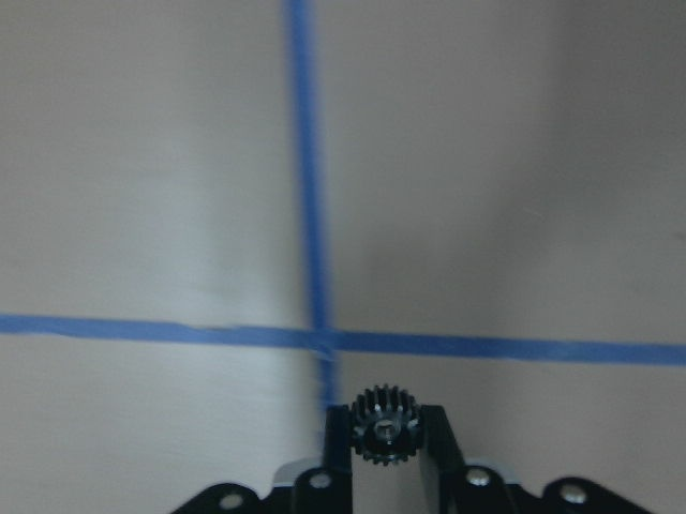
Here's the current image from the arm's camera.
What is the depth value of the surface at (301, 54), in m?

0.198 m.

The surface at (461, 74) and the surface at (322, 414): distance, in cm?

16.4 cm.

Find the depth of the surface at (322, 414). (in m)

0.239 m.

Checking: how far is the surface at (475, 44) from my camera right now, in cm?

19.2 cm.

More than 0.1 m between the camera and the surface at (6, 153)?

Yes.

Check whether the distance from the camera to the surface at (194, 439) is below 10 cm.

No.

